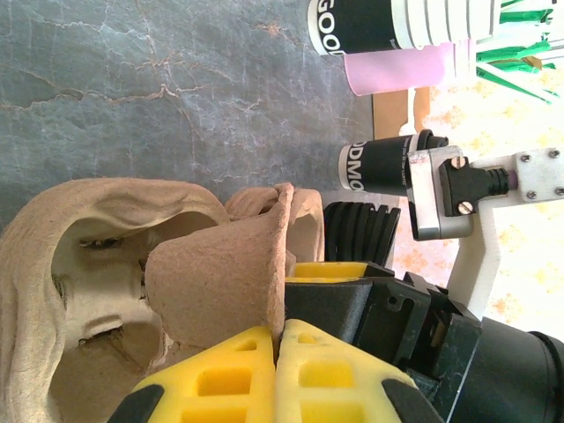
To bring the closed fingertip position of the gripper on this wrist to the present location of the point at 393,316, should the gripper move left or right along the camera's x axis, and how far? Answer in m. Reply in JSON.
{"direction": "right", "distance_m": 0.040}

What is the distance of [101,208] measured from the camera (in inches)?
4.94

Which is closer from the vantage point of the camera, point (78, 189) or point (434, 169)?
point (78, 189)

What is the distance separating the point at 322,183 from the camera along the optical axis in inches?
16.89

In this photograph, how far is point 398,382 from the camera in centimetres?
6.1

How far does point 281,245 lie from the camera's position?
0.107 metres

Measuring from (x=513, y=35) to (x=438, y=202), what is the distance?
34.0 cm

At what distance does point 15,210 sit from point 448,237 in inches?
7.58

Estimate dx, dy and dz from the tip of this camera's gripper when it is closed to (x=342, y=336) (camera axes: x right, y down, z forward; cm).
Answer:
(2.2, 0.9, 2.9)

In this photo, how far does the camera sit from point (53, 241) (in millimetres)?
109

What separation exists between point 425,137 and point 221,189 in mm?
264

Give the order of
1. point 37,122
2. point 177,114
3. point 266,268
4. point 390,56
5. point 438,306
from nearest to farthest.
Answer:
point 266,268 → point 438,306 → point 37,122 → point 177,114 → point 390,56

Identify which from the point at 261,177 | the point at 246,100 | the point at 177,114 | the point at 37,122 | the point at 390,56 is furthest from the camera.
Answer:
the point at 390,56

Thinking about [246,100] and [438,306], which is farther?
[246,100]

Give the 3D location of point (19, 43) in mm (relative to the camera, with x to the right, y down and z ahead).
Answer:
(-115, -75, 153)

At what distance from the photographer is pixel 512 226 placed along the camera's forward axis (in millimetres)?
714

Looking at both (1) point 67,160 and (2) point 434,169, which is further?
(1) point 67,160

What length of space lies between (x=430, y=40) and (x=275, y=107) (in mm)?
165

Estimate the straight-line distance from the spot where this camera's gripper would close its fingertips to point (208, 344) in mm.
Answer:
40

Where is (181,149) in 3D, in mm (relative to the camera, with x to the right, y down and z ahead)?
(-65, -43, 235)

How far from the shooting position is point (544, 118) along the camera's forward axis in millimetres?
732

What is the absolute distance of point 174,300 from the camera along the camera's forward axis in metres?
0.125

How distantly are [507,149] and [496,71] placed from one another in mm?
428

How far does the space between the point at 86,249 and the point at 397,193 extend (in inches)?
14.67

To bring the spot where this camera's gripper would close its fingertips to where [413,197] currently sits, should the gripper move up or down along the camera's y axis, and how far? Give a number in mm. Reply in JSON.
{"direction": "up", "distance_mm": 41}

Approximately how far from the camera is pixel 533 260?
26.83 inches

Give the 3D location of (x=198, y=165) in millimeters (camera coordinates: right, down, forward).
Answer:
(-57, -34, 249)
